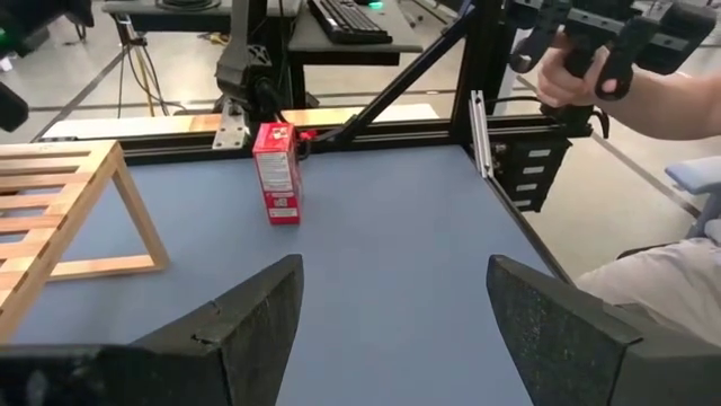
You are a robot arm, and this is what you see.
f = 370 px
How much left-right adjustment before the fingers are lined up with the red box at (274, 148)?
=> left 11.7 cm
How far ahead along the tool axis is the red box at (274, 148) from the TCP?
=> 33.1 cm
